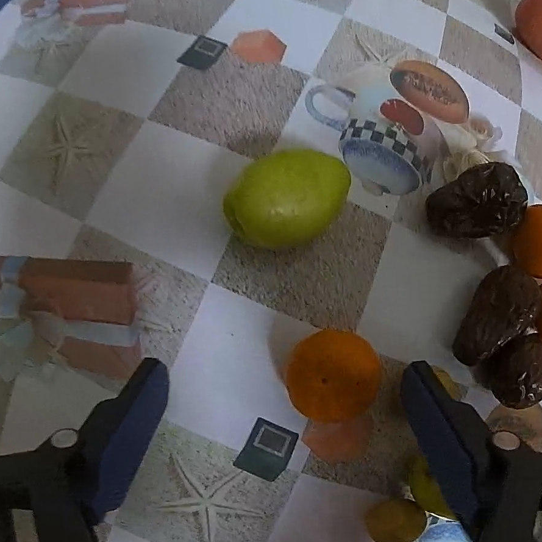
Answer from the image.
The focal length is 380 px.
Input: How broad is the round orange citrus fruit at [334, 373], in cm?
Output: 3.6
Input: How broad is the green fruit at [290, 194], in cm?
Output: 3.6
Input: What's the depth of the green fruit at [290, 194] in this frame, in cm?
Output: 13.2
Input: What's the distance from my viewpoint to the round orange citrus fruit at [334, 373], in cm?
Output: 12.7
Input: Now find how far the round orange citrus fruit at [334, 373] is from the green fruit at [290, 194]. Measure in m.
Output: 0.065
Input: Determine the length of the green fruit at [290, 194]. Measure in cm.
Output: 5.1
